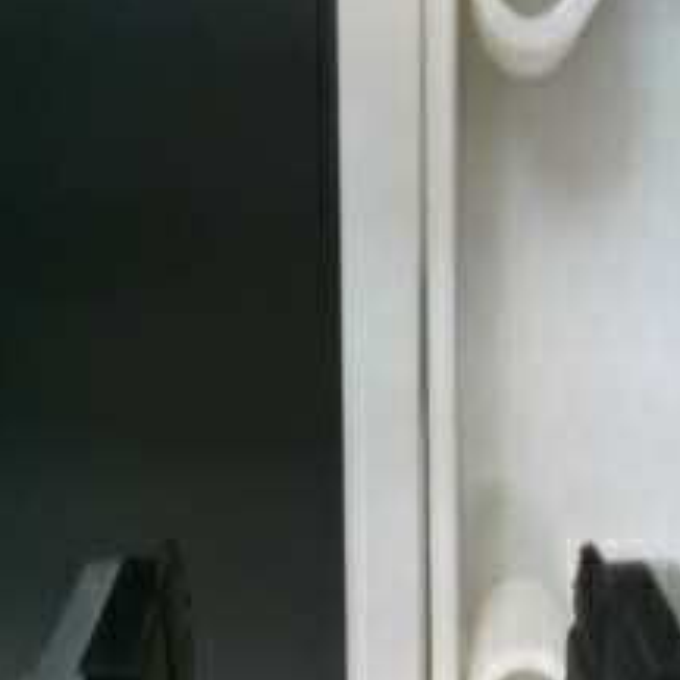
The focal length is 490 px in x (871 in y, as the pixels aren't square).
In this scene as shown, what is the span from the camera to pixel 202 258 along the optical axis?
175 millimetres

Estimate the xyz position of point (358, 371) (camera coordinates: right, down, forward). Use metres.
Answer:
(0.005, 0.005, 0.133)

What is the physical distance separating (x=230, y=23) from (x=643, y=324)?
136 mm

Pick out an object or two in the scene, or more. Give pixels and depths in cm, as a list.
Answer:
- round socket [540, 20]: 11.4 cm

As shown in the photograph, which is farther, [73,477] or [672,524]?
[73,477]

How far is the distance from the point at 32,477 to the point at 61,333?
1.52 inches

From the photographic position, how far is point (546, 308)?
0.471 ft

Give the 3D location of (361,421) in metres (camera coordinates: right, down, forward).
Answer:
(0.006, 0.012, 0.134)

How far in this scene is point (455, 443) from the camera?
0.439 feet

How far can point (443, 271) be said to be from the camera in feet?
0.410

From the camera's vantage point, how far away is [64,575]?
8.07 inches

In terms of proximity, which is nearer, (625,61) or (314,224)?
(625,61)

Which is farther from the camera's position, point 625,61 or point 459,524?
point 459,524

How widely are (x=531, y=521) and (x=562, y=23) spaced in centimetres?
8.2

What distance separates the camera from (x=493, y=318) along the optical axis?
14.7cm

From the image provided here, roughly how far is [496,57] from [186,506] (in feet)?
0.452

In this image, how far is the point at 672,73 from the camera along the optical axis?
0.424 feet

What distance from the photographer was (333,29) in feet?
0.507
